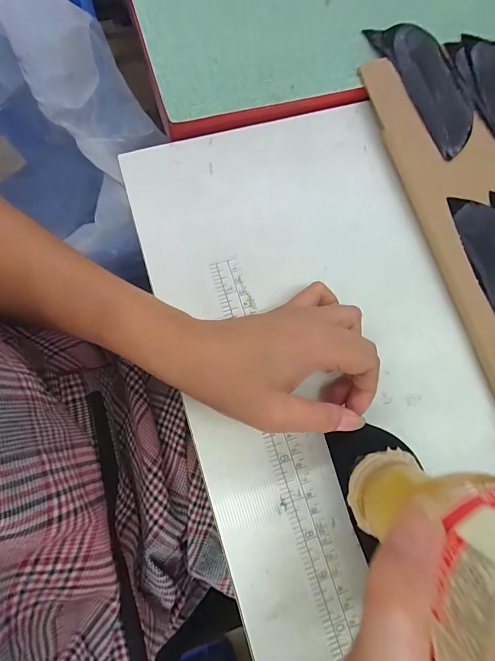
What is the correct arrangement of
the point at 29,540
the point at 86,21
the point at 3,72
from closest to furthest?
the point at 29,540 → the point at 86,21 → the point at 3,72

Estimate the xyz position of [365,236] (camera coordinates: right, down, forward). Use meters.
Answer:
(0.095, -0.075, 0.287)

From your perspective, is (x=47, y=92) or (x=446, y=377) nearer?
(x=446, y=377)

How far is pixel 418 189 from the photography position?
296mm

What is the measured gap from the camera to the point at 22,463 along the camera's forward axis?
7.76 inches

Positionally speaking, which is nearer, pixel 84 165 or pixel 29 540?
pixel 29 540

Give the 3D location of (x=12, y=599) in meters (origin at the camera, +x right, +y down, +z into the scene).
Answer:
(-0.132, 0.150, 0.210)

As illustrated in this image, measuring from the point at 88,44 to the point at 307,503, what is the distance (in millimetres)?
517

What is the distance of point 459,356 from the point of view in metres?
0.267

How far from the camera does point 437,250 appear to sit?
0.285 metres

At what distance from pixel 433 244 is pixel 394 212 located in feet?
0.133

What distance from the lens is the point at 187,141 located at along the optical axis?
297 millimetres

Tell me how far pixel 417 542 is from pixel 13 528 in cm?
18.5

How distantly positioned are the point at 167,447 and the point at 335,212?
24.5 cm

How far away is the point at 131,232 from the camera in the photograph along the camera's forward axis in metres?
0.440

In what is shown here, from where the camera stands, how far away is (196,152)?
0.297 metres

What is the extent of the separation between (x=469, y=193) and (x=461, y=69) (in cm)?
11.5

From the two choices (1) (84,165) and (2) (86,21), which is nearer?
(2) (86,21)

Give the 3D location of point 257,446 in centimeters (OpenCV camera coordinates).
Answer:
(0.7, 7.9, 24.8)

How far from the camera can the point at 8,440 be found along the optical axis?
0.195m

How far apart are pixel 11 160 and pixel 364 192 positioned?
801mm

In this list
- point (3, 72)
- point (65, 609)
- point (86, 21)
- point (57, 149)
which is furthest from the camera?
point (57, 149)

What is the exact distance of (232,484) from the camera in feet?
0.813
